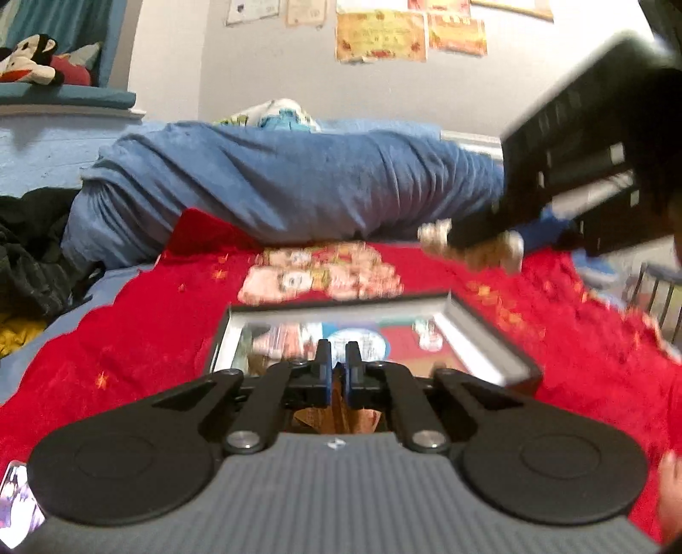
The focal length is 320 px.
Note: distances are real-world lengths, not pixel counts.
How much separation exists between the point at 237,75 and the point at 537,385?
1.557m

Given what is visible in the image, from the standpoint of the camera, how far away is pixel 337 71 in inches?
45.39

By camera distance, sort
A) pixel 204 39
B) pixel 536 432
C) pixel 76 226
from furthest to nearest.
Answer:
pixel 204 39
pixel 76 226
pixel 536 432

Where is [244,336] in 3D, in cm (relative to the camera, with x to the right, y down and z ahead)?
(-11.9, 8.3, 39.0)

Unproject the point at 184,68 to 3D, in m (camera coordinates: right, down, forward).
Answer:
(-0.701, -0.929, 1.112)

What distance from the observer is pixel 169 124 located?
70.8 cm

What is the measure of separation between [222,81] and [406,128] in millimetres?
885

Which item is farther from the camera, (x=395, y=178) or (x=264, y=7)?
(x=264, y=7)

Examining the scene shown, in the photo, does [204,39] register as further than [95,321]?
Yes

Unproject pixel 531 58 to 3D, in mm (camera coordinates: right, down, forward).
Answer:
(840, -921, 946)

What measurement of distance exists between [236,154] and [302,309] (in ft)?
1.425

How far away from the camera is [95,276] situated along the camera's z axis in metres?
0.525

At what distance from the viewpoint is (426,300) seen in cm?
45.2

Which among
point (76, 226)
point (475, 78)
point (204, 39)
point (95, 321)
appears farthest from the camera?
point (204, 39)

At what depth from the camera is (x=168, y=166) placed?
0.604m

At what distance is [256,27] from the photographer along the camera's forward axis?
1.129 metres

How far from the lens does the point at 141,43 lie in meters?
0.817

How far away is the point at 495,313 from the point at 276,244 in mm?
515

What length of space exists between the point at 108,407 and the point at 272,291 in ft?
1.107

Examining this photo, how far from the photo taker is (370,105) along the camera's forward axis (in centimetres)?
118.1

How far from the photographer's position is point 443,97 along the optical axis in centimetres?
110.9

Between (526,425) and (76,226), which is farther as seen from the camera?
(76,226)

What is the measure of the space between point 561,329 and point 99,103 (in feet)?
4.238
